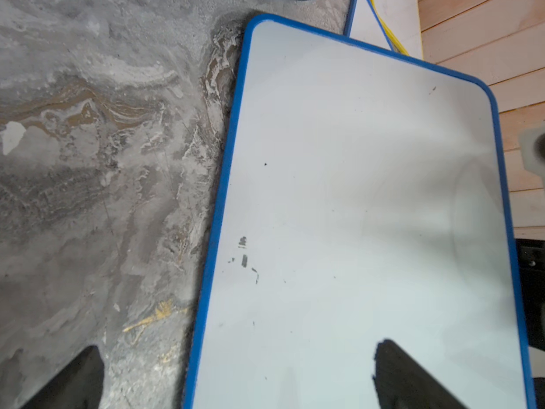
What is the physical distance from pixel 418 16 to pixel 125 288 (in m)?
0.65

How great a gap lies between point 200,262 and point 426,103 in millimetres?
195

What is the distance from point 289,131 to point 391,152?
0.248 feet

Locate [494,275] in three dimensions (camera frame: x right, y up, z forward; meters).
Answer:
(0.150, -0.044, 0.223)

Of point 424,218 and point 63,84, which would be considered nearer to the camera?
point 63,84

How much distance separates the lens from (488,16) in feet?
1.82

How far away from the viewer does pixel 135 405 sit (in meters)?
0.13

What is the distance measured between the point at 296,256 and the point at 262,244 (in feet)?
0.07

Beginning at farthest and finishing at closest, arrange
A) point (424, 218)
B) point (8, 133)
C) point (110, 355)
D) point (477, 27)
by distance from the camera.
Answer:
point (477, 27), point (424, 218), point (110, 355), point (8, 133)

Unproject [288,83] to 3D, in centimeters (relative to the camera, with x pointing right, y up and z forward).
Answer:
(0.9, 7.5, 19.3)

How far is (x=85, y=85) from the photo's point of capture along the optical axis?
12.3cm

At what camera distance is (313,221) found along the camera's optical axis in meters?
0.18

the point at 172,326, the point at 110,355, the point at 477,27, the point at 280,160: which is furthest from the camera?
the point at 477,27

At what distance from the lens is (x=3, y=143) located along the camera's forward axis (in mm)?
100

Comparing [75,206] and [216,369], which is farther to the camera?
[216,369]

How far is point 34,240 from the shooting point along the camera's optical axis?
4.18 inches

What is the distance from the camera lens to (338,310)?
17.7 cm

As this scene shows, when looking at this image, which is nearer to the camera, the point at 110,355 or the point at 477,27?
the point at 110,355

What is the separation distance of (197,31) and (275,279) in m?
0.15

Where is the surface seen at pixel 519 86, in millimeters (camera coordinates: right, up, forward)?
(427, 196, 559)

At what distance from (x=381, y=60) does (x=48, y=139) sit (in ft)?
0.72

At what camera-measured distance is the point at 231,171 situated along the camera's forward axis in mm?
173

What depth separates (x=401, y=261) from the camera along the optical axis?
0.650 ft
